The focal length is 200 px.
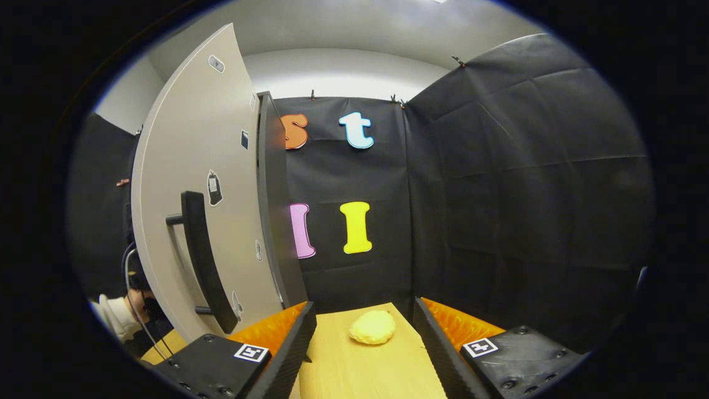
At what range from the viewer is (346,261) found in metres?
1.08

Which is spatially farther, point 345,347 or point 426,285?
point 426,285

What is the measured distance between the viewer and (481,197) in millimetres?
710

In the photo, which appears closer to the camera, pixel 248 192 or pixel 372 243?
pixel 248 192

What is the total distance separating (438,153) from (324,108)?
77.9 centimetres

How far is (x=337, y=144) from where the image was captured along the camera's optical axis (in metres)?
1.16

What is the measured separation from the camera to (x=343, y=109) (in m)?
1.21

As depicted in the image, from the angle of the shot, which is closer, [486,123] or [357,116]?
[486,123]

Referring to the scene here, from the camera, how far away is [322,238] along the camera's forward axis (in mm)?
1065

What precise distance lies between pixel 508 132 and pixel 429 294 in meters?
1.06

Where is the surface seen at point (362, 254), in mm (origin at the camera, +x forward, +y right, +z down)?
(1112, 48, 365)

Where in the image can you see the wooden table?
(359, 382)

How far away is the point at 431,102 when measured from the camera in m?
0.98

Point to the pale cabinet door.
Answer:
(199, 186)

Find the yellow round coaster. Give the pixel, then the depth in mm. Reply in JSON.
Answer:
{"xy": [372, 327], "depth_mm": 566}

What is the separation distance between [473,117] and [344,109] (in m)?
0.82

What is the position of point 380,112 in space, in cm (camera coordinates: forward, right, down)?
(128.4, 17.6, -70.4)

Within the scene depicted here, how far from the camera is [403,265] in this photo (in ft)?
3.82

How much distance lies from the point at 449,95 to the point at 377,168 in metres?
0.65

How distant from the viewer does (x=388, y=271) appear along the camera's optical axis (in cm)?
113.7
